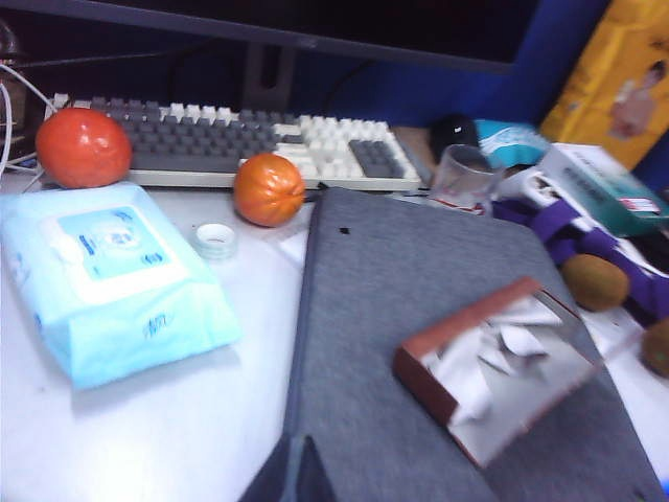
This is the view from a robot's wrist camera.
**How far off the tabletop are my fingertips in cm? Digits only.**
21.6

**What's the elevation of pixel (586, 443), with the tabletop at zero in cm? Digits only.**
2.6

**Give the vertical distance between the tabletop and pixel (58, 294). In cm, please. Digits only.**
4.2

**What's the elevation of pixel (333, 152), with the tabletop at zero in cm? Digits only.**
3.8

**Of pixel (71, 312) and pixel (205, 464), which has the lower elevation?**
pixel (205, 464)

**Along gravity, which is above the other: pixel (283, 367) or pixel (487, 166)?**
pixel (487, 166)

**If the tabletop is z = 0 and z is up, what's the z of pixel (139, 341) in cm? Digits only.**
3.3

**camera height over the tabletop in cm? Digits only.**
30.3

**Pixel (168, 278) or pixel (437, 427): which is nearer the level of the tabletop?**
pixel (437, 427)

